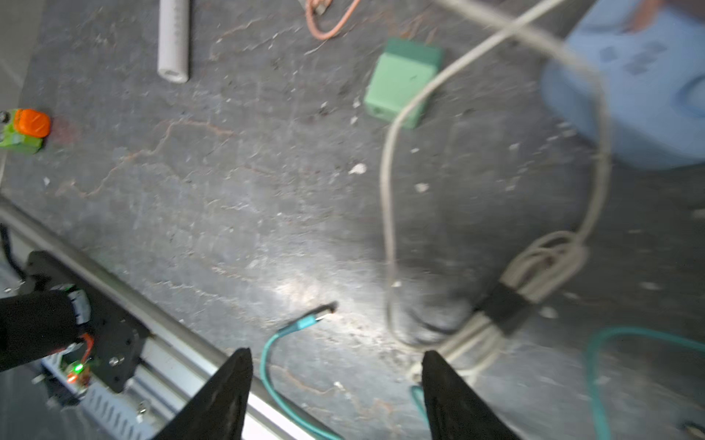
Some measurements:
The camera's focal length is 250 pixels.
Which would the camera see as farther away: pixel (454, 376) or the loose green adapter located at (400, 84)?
It's the loose green adapter located at (400, 84).
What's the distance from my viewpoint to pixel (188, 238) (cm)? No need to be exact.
I'd say 24 cm.
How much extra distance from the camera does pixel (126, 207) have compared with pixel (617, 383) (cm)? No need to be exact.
About 12 cm.
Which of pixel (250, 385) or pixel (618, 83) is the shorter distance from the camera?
Pixel (250, 385) sits closer.
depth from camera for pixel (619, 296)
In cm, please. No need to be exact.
The depth is 15 cm.
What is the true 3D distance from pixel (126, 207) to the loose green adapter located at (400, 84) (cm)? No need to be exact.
Just about 30 cm.
